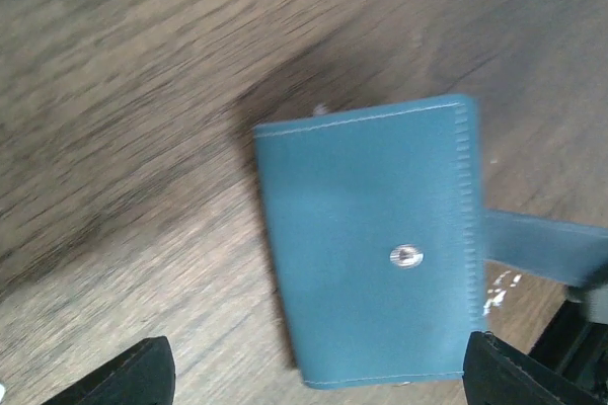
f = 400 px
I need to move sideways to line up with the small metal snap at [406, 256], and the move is 3.1 cm right.
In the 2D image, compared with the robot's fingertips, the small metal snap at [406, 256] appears higher.
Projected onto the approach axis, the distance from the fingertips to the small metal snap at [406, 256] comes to 4.8 cm.
